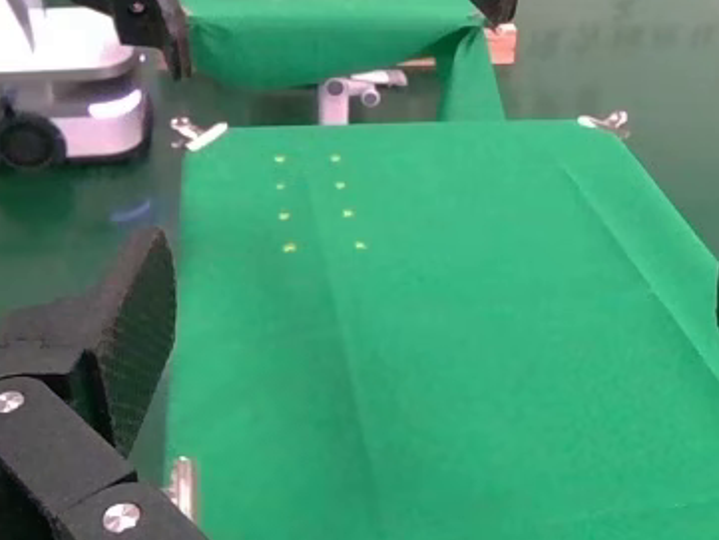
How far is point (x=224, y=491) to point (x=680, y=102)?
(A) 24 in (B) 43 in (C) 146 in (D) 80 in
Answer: D
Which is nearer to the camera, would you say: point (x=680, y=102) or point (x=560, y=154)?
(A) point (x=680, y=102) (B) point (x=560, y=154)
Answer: B
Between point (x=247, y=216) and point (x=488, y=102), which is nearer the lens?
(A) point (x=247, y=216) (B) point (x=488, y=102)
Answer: A
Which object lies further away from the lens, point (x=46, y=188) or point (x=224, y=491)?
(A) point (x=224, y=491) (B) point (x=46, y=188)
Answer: B
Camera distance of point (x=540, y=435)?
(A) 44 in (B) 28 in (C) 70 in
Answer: B
